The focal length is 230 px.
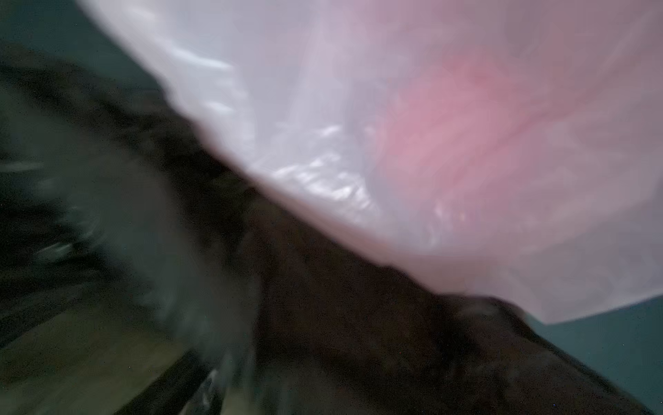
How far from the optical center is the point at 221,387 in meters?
0.073

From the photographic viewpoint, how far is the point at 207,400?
0.068 metres

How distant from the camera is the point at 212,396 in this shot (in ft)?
0.227

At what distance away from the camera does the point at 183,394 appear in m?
0.069
